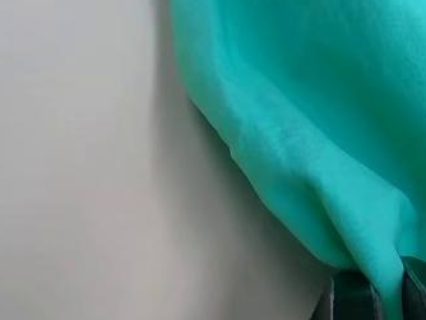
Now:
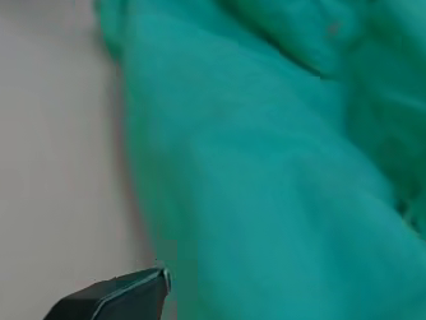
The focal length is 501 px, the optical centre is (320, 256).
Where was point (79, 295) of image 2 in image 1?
on the gripper
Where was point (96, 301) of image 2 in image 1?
on the gripper
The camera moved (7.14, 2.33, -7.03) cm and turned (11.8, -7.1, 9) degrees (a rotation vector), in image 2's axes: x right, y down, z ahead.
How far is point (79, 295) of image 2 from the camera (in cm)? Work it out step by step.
Same point in image 1: it moves with the camera, so can't triangulate
Depth by eye: about 7.6 cm
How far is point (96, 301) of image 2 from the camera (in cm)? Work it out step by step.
Same point in image 1: it moves with the camera, so can't triangulate
Depth by eye: about 7.3 cm
